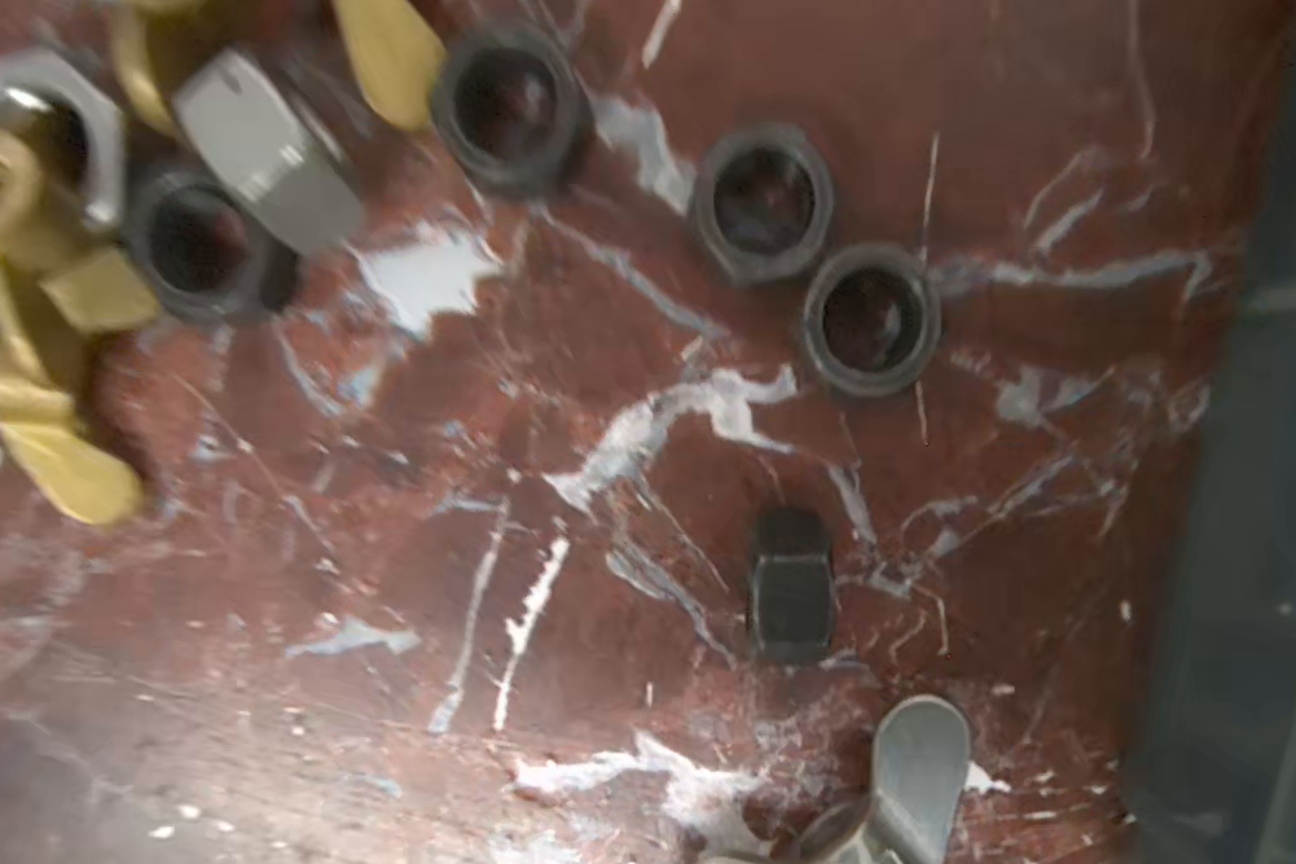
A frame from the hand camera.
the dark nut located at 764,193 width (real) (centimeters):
2.1
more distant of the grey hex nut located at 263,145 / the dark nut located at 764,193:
dark nut
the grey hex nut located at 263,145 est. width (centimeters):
1.4
